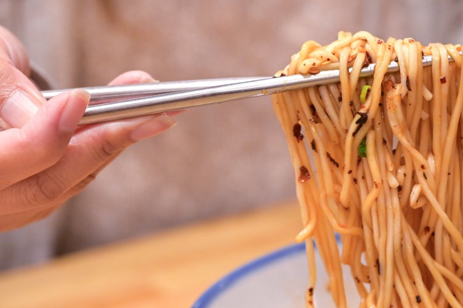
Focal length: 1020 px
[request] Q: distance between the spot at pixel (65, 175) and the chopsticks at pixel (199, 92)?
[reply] 74 mm.
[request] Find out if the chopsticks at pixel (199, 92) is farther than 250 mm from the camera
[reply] Yes.
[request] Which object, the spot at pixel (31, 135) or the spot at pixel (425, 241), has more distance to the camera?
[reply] The spot at pixel (425, 241).
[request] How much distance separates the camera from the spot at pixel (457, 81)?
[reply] 437 mm.
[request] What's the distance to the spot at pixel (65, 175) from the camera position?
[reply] 426 mm.
